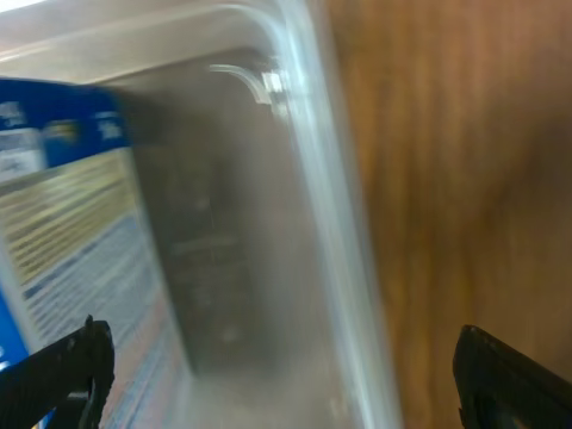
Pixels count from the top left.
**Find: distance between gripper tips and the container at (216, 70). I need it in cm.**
roughly 14.2 centimeters

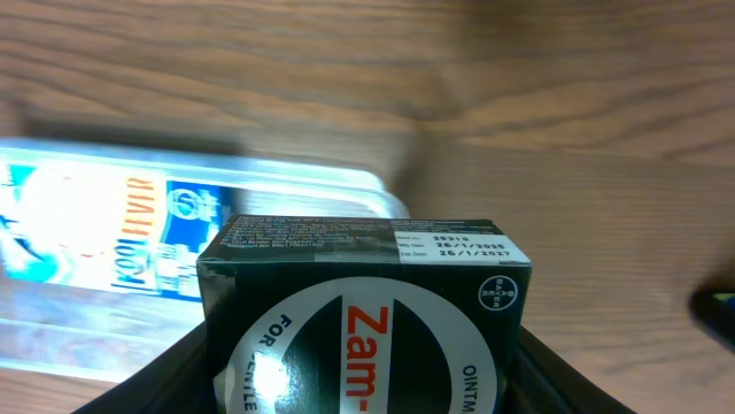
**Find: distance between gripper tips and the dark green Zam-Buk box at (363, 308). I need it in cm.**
roughly 3.0 centimeters

